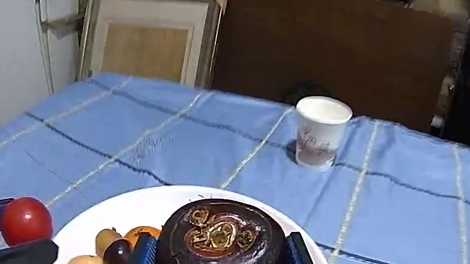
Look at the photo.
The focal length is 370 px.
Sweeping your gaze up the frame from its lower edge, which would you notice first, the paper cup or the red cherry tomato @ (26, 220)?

the red cherry tomato

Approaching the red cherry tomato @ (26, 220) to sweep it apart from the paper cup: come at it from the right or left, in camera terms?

right

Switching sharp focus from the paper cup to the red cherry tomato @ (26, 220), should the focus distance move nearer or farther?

nearer

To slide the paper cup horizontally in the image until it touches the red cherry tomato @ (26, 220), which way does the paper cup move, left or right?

left

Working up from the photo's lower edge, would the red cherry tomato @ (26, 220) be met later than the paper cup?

no

